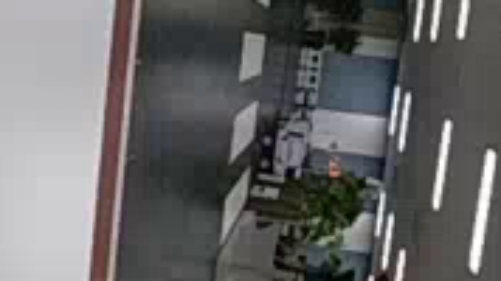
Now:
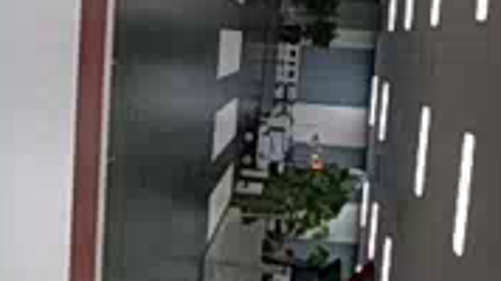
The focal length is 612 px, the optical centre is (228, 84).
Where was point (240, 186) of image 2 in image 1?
[256, 190]
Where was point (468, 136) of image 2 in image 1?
[490, 153]
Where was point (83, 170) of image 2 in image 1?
[101, 168]
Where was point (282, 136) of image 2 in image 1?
[301, 141]
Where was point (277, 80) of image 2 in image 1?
[298, 85]
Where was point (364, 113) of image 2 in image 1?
[384, 123]
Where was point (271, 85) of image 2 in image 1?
[292, 90]
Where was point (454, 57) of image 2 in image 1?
[479, 71]
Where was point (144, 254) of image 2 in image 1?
[158, 254]
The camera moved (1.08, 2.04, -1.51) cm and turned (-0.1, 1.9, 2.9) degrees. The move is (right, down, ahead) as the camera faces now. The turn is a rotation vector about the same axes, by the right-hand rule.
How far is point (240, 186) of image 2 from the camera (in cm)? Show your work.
In image 1: (256, 190)
Lens distortion: small
Corrected for the turn = (256, 190) rotated by (0.1, -1.9, -2.9) degrees = (241, 188)
Shift in y = 188 − 186 = 2 px, too small to triangulate
Estimated depth ≈ 935.8 cm
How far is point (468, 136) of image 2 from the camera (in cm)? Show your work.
In image 1: (490, 153)
Lens distortion: small
Corrected for the turn = (490, 153) rotated by (0.1, -1.9, -2.9) degrees = (469, 138)
Shift in y = 138 − 136 = 2 px, too small to triangulate
Estimated depth ≈ 636.8 cm
